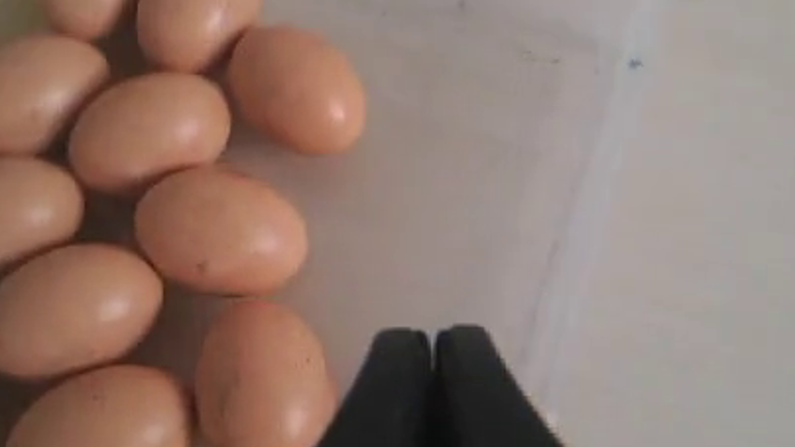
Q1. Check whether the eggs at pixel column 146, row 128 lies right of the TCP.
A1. nope

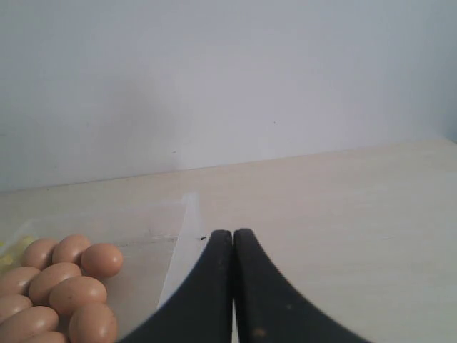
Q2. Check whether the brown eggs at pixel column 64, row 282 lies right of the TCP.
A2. nope

